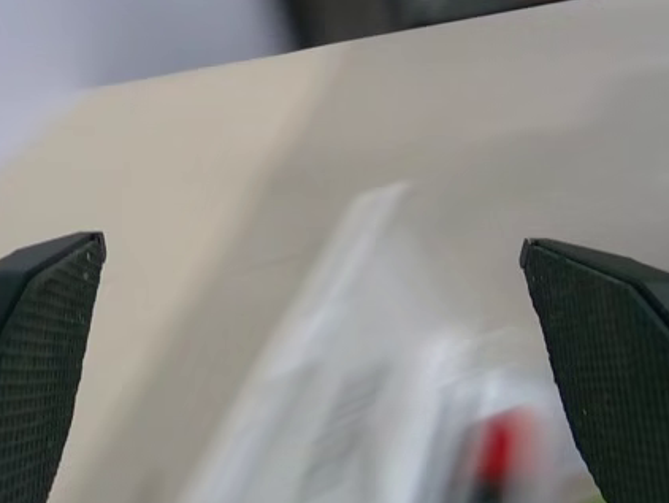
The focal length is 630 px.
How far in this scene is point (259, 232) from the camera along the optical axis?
437mm

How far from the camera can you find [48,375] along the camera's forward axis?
0.075 metres

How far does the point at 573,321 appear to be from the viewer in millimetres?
93

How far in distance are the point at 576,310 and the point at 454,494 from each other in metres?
0.169

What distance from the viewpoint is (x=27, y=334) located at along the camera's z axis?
0.227ft

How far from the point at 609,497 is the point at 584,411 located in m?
0.011

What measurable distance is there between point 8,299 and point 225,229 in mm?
390

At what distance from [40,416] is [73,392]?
1.4cm

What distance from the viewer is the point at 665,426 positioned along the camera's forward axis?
7.3 centimetres

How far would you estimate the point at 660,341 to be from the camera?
73mm

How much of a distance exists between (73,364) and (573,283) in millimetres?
72

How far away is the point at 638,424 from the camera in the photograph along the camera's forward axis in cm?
7.8

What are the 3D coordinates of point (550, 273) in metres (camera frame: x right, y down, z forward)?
(0.033, 0.003, 0.099)

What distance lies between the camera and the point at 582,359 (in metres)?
0.090

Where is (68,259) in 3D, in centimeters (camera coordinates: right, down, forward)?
(-3.7, 0.1, 8.5)

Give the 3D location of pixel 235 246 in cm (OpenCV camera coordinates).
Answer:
(-6.9, -0.4, 43.1)

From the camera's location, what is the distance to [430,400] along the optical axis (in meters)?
0.271
